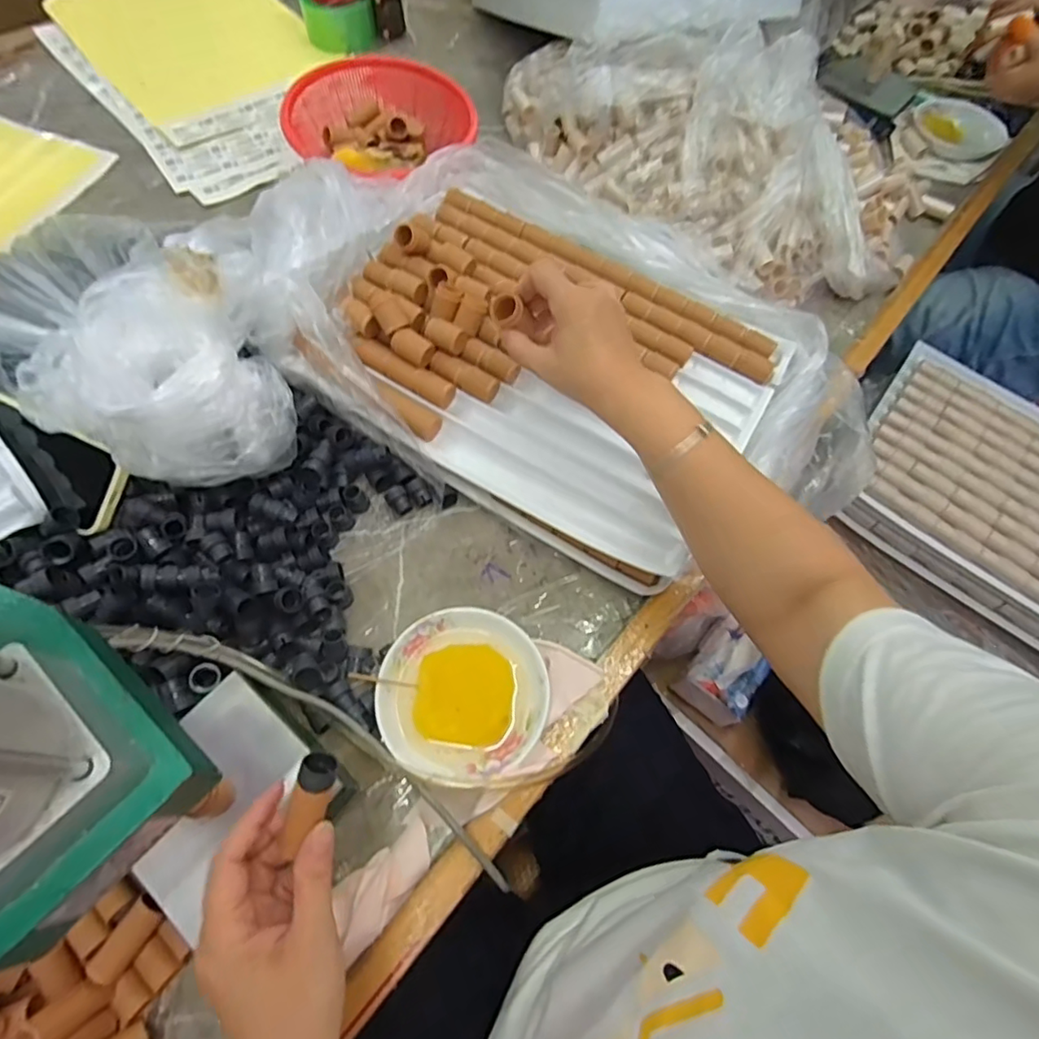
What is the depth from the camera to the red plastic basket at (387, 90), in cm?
72.9
